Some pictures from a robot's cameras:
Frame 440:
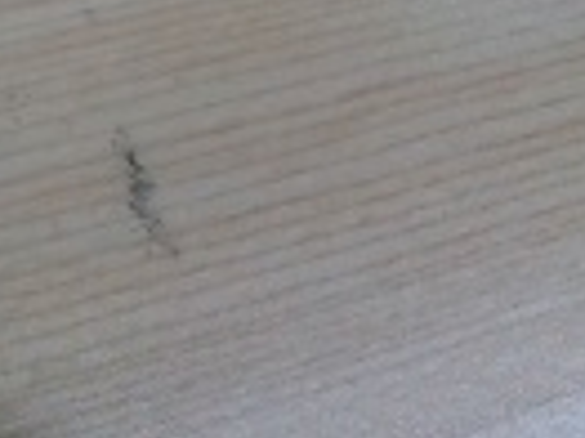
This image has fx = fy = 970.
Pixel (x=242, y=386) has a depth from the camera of one hundred three millimetres.
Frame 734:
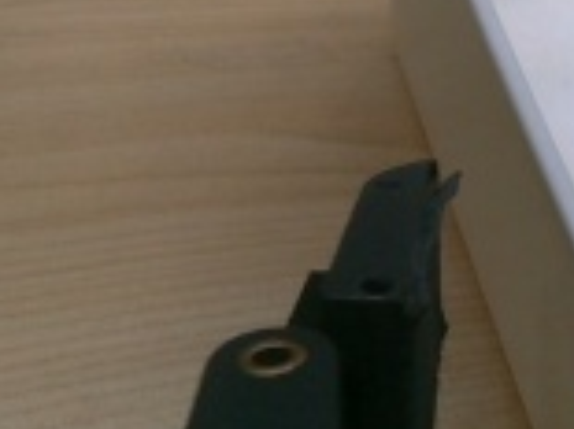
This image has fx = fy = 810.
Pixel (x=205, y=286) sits one hundred ninety-three millimetres from the camera.
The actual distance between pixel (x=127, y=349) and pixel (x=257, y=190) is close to forty-eight millimetres.
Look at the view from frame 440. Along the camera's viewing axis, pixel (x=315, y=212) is one hundred fourteen millimetres out.
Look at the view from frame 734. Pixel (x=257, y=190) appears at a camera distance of two hundred five millimetres.
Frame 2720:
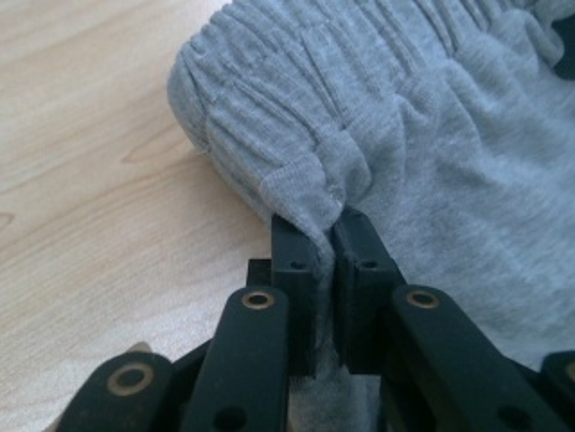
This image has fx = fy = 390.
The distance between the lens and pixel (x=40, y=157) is one hundred twenty-nine millimetres.
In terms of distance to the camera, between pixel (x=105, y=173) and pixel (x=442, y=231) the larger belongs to pixel (x=105, y=173).
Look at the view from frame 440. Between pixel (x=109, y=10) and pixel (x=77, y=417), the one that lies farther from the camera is pixel (x=109, y=10).
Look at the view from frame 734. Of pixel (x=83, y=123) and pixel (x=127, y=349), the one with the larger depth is pixel (x=83, y=123).
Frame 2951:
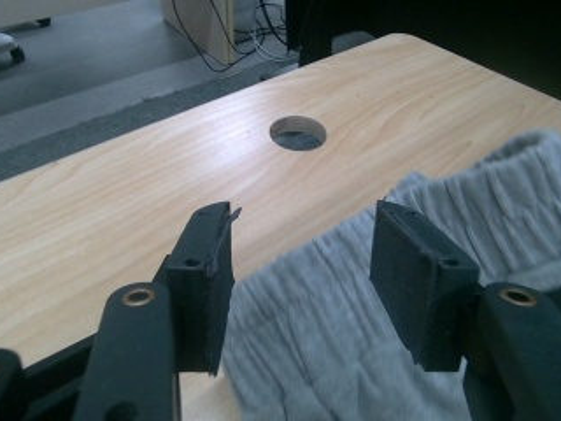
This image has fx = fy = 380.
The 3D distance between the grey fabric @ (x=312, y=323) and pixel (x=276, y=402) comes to thirty-eight millimetres.
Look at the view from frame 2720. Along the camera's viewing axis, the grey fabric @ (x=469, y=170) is one hundred eleven millimetres out.
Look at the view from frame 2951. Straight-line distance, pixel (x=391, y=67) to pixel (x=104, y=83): one thousand three hundred forty-eight millimetres.
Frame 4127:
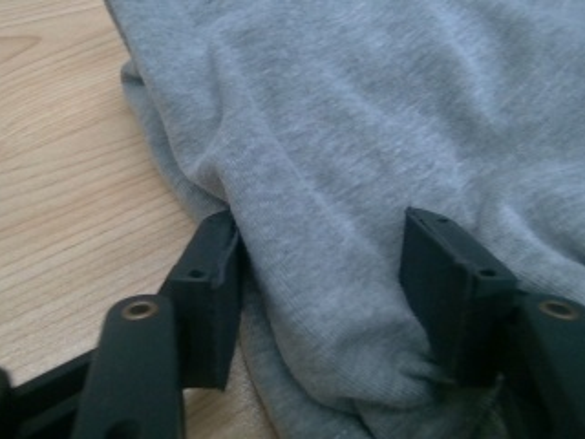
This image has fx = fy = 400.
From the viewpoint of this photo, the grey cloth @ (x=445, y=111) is one hundred four millimetres away.
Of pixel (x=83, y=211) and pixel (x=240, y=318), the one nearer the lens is pixel (x=240, y=318).
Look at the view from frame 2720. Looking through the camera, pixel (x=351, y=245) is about eighty-four millimetres away.
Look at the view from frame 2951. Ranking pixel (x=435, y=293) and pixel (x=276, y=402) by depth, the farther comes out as pixel (x=276, y=402).
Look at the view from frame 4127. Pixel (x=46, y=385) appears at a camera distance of fifty-nine millimetres.
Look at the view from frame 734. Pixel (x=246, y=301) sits one hundred ninety millimetres from the camera.
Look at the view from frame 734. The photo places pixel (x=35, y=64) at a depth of two hundred thirty-one millimetres.
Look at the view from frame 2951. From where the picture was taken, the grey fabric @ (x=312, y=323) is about one hundred seventy-six millimetres away.
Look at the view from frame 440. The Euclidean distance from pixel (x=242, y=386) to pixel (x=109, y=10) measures fifty-six millimetres.
